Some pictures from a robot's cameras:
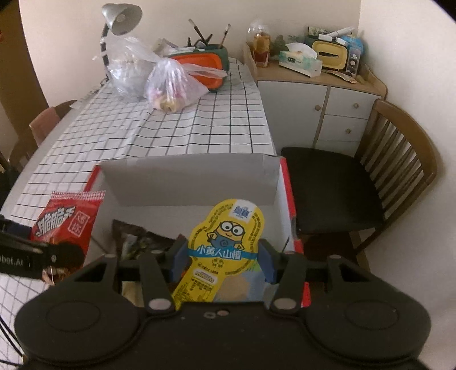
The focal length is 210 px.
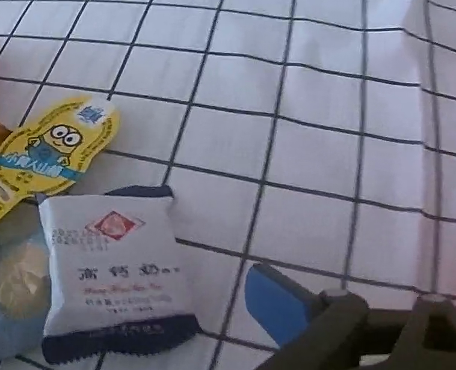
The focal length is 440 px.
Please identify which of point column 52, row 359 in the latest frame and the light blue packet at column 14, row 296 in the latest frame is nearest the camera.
point column 52, row 359 in the latest frame
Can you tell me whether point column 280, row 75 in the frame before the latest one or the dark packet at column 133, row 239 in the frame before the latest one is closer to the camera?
the dark packet at column 133, row 239 in the frame before the latest one
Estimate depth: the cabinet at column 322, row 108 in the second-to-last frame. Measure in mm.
745 mm
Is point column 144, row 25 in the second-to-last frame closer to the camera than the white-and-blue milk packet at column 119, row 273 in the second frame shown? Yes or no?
no
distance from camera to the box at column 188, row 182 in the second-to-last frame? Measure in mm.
312 mm
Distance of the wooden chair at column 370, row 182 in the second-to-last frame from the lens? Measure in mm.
781 mm
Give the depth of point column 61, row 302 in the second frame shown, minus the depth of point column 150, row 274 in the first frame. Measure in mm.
82 mm
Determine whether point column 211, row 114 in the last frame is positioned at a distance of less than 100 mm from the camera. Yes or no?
no
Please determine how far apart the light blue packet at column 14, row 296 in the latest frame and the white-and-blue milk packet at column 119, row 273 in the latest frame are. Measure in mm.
54 mm
